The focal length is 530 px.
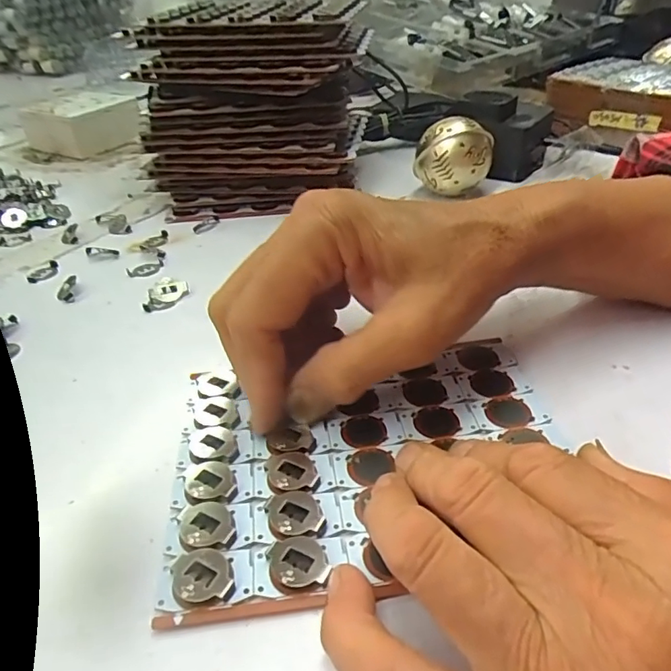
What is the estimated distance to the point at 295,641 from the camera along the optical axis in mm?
153

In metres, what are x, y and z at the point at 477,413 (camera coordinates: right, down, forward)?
(0.059, 0.032, 0.219)

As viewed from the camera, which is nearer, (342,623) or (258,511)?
(342,623)

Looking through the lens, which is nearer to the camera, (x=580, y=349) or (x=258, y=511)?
(x=258, y=511)

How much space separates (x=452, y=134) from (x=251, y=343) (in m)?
0.259

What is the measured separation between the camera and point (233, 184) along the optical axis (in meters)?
0.398

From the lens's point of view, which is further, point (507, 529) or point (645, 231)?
point (645, 231)

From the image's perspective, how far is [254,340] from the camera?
19.1cm

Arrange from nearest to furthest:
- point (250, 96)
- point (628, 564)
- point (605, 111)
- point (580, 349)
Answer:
1. point (628, 564)
2. point (580, 349)
3. point (250, 96)
4. point (605, 111)

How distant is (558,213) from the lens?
0.699 ft

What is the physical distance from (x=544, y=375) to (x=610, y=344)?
0.047 metres

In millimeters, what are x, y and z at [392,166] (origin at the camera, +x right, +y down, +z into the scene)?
(52, -155, 485)

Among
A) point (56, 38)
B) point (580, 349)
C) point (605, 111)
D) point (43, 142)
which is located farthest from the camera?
point (56, 38)

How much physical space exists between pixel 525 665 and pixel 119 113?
581 mm

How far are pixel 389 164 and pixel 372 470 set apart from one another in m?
0.363

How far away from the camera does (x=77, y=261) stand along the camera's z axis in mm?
348

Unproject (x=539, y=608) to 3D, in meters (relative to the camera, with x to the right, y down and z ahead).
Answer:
(0.045, 0.061, 0.117)

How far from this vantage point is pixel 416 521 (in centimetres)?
13.5

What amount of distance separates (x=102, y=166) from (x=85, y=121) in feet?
0.163

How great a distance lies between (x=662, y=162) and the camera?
25.8cm

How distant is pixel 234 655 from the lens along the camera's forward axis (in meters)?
0.150

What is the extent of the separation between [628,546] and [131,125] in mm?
579

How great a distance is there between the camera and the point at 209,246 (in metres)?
0.363
